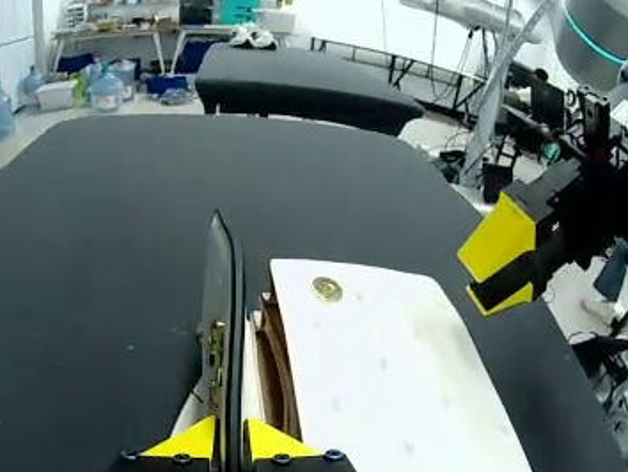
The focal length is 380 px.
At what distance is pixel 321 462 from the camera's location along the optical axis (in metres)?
0.081

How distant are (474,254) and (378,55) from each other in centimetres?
519.5

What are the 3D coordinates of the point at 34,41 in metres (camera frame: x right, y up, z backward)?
(-3.137, 2.559, -3.177)

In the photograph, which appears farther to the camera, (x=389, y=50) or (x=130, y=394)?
(x=389, y=50)

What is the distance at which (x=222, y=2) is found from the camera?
389.2 centimetres

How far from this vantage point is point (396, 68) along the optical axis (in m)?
4.822

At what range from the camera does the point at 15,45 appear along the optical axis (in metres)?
2.769

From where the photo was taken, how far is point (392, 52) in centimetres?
454.7

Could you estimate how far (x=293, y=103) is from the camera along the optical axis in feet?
3.407

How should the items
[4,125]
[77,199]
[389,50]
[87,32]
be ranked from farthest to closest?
[389,50] > [87,32] > [4,125] > [77,199]

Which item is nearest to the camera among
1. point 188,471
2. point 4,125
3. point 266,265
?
point 188,471

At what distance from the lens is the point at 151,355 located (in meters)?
0.218

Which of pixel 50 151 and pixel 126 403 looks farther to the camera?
pixel 50 151

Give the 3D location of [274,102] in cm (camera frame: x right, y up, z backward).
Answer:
(-9.9, 38.4, -102.6)

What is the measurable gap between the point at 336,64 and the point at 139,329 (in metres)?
1.633

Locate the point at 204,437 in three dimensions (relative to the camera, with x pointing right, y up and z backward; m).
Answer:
(-0.029, -0.057, -0.092)

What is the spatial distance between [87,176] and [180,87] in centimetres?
385.8

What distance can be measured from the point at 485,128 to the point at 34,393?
2246 mm

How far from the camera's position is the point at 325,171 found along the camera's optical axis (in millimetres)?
512

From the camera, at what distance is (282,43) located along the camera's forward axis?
4.304 meters

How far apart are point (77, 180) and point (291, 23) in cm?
457.0

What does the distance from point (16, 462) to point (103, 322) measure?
0.120m

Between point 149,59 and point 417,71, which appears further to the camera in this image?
point 417,71
